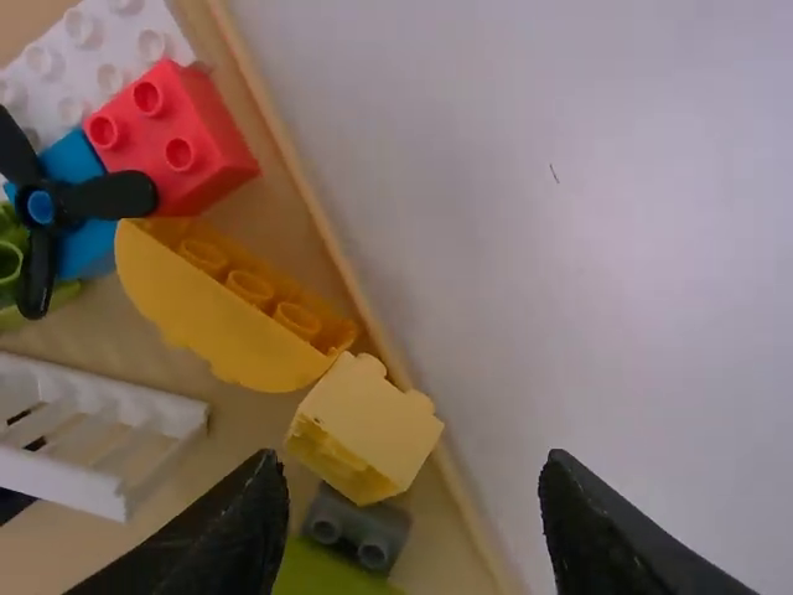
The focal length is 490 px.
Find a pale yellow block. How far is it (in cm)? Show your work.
Position in the image: (369, 428)
Opposite edges: (311, 390), (418, 470)
Size in pixels = √((418 - 311)² + (470 - 390)²) = 134 px
True size ≈ 3.3 cm
Distance = focal length · true size / size in pixels = 490 · 3.3 / 134 = 12.1 cm
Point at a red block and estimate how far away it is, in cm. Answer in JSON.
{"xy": [175, 138], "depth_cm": 12.3}
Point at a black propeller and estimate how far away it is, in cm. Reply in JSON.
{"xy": [93, 200], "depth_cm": 12.7}
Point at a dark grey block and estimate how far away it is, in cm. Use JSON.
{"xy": [356, 527], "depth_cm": 14.2}
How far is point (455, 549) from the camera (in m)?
0.158
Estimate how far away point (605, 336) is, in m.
0.137
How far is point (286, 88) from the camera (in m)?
0.139
